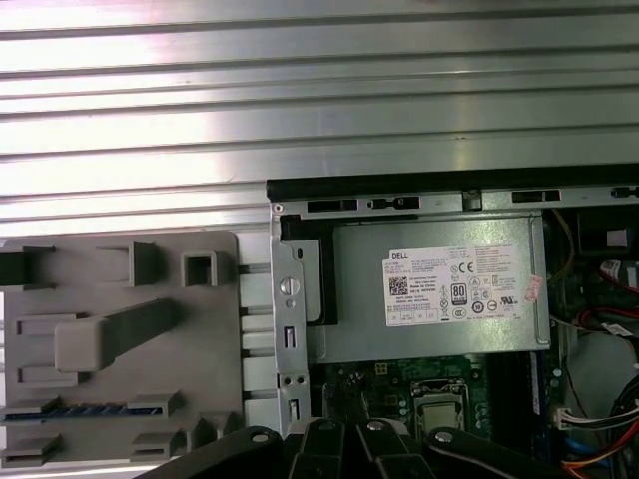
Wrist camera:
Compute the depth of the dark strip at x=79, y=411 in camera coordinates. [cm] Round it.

35 centimeters

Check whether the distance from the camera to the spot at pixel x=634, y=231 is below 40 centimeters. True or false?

true

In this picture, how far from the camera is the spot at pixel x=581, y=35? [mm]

389 millimeters

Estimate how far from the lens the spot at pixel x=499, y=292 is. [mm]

222 millimeters

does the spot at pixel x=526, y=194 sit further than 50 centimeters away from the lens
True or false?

false

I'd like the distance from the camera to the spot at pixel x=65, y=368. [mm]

228 millimeters

